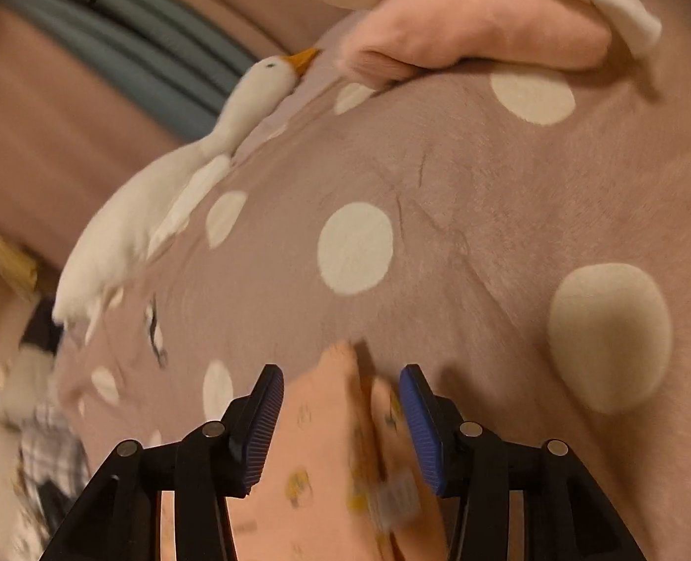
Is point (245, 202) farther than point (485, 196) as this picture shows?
Yes

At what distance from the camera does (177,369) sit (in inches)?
13.70

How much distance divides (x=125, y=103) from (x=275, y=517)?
125.3cm

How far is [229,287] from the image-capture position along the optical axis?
0.30 metres

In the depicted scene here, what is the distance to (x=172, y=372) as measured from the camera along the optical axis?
357mm

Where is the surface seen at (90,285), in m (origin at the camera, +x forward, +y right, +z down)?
(0.473, -0.531, 0.002)

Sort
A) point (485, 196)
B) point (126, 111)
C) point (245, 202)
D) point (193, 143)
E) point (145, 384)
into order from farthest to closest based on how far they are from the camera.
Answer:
point (126, 111) > point (193, 143) > point (145, 384) > point (245, 202) > point (485, 196)

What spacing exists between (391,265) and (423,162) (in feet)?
0.27

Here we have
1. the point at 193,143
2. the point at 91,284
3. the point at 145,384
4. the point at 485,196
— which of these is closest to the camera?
the point at 485,196

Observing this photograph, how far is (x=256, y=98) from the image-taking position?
1.937 ft

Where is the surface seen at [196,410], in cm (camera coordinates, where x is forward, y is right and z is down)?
(29.7, -17.1, 14.7)

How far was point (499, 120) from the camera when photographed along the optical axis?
183 mm

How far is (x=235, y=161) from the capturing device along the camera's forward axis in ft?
1.61

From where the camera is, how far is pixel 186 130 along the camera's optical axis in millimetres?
887

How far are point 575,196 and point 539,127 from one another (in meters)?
0.07

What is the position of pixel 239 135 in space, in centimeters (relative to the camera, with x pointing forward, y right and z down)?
(60.1, -23.6, -32.7)

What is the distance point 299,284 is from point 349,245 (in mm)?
55

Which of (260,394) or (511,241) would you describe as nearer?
(260,394)

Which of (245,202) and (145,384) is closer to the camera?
(245,202)

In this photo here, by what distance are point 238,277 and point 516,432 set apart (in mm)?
272

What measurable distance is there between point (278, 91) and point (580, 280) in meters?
0.71

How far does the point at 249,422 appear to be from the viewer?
0.08 metres

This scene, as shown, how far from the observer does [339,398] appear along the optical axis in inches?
6.22
